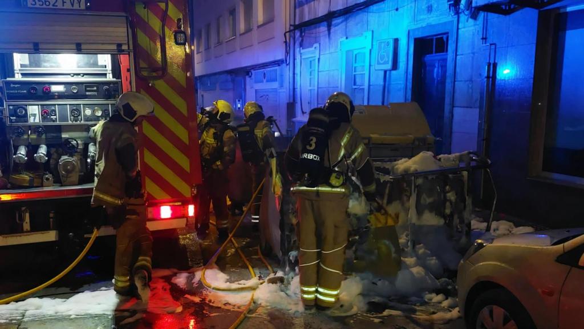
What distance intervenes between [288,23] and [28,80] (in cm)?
1055

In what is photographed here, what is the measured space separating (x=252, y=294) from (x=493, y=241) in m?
2.18

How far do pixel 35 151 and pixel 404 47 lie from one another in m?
6.95

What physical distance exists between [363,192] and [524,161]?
12.3 feet

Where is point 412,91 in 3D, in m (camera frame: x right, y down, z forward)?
(2.40, -1.46, 8.98)

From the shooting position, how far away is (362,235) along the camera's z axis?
4.56m

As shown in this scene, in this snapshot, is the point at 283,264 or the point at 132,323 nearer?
the point at 132,323

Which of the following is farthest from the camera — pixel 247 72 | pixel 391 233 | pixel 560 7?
pixel 247 72

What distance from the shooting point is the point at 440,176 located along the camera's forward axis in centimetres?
486

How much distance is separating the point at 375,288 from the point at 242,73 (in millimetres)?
16883

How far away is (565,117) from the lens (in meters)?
6.41

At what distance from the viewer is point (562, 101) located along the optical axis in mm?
6445

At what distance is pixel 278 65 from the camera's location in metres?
15.9

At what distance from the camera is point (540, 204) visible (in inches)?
254

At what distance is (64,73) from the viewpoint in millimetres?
5293

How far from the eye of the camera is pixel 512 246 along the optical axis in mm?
3020

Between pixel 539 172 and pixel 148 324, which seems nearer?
pixel 148 324

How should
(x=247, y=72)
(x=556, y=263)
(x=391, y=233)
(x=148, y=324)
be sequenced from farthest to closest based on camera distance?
1. (x=247, y=72)
2. (x=391, y=233)
3. (x=148, y=324)
4. (x=556, y=263)

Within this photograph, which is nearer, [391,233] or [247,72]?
[391,233]

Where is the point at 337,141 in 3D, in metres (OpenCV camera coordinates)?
(0.40, -0.21, 3.99)

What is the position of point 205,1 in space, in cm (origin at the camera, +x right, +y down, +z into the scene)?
(-469, -875, 2422)

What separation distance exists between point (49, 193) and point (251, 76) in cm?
1505

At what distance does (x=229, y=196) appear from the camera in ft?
23.1
